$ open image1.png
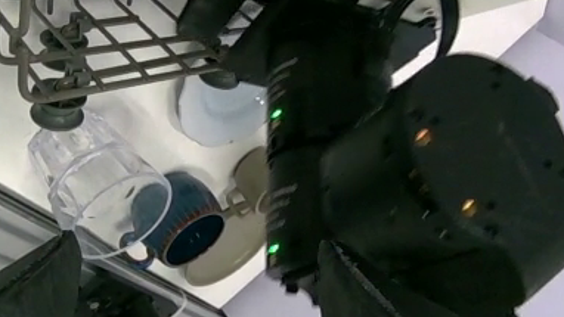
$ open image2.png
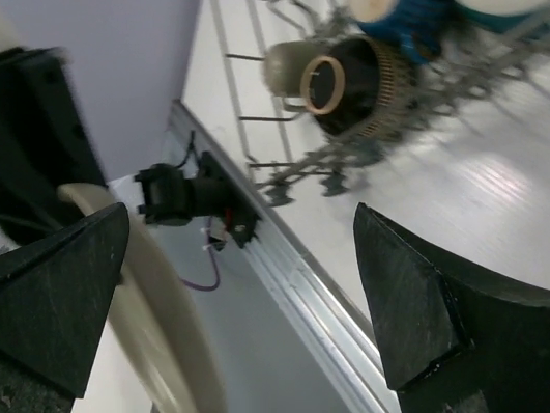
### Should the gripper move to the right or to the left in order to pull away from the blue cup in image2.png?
left

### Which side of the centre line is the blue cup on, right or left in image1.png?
left

